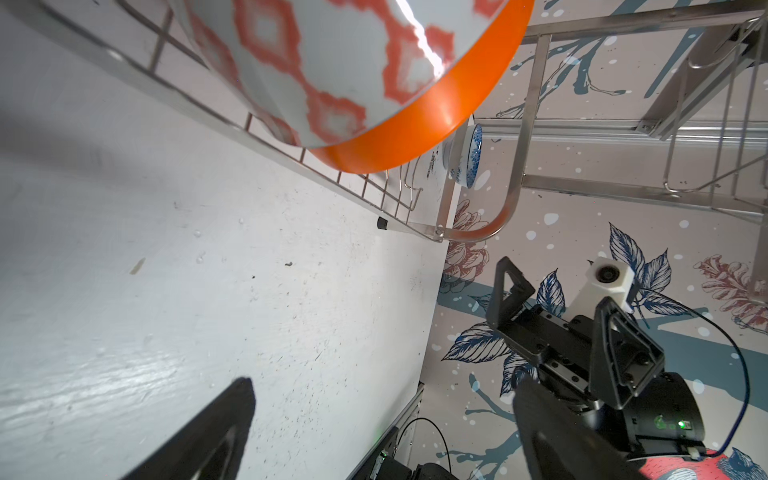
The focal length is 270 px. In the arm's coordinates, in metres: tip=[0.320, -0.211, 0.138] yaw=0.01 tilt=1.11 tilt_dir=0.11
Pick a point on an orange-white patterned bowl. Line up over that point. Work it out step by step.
Orange-white patterned bowl: at (332, 62)
Going straight down, the gripper lands at: (171, 294)
Offset right in the image ≈ -0.006 m (measured in the arm's xy plane; from this camera angle, the point appears right of the landing spot)
Offset up in the image ≈ 0.093 m
Image right, in the arm's axes = (cos(yaw), sin(yaw)) = (cos(0.01), sin(0.01)) = (1.000, 0.010)
Image up, in the arm's axes = (-sin(yaw), cos(yaw)) = (-0.010, 1.000)
Move = offset right × image right + offset up × image up = -0.006 × (1.000, 0.010) + 0.093 × (-0.010, 1.000) = (-0.007, 0.093) m
Target = tip + move = (0.320, -0.211) + (-0.007, 0.093) = (0.313, -0.118) m
Length of the move = √((-0.007)² + 0.093²) = 0.093 m
Already lined up (within 0.02 m)? 0.093 ≥ 0.02, so no
